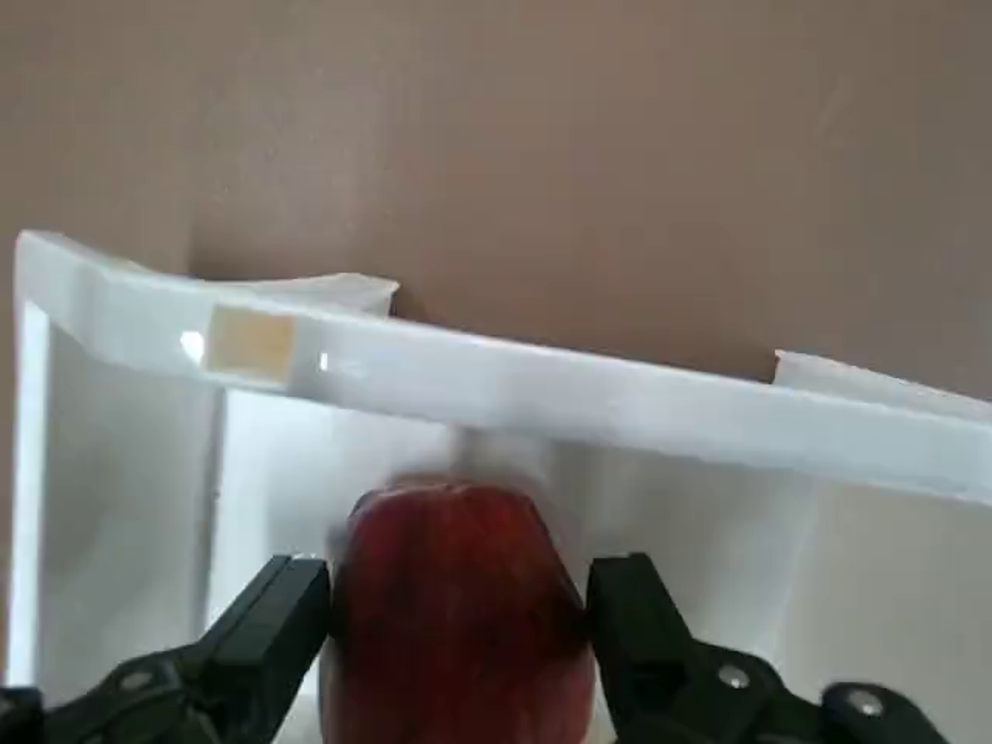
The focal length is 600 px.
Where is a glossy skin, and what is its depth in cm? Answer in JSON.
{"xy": [462, 647], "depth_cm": 11.8}
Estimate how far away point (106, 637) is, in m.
0.154
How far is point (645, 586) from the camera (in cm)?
12.0
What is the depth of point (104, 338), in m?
0.073
